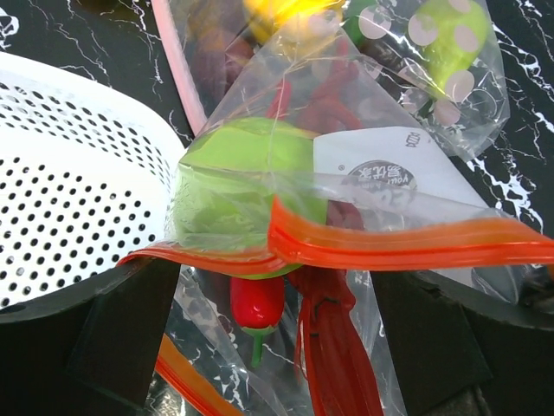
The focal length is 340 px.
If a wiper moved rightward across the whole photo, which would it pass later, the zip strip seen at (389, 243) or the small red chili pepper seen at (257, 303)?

the zip strip

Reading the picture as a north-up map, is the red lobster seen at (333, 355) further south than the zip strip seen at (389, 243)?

yes

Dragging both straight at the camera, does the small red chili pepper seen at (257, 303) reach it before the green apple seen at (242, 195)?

no

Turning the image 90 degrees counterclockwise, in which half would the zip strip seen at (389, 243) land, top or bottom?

top

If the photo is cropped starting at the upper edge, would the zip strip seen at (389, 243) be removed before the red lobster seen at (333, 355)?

yes

